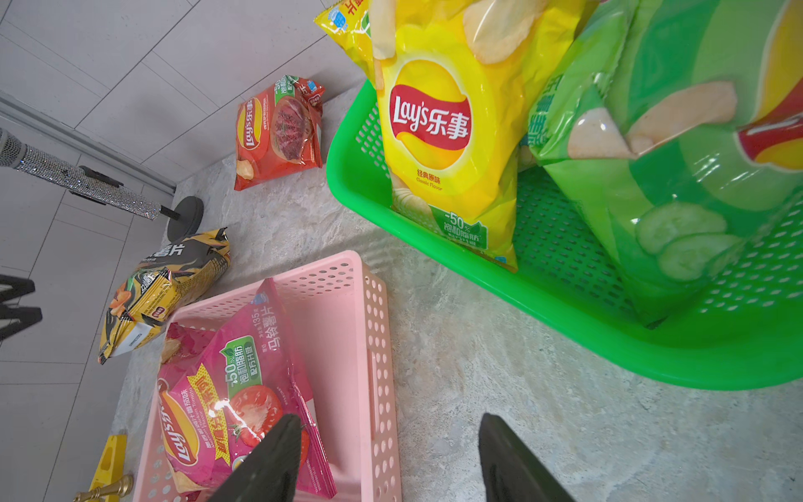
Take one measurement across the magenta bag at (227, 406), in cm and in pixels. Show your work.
Real span ≈ 17.2 cm
Opposite edges: (161, 423), (309, 386)
Apparent span = √((309 − 161)² + (423 − 386)²) = 153 px
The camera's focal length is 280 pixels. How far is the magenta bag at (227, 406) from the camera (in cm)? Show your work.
Depth = focal length × real span ÷ apparent span = 280 × 17.2 ÷ 153 = 31.5 cm
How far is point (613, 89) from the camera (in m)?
0.138
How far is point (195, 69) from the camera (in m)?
0.485
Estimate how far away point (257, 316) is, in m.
0.306
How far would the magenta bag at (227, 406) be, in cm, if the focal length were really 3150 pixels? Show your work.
Depth = focal length × real span ÷ apparent span = 3150 × 17.2 ÷ 153 = 354.1 cm
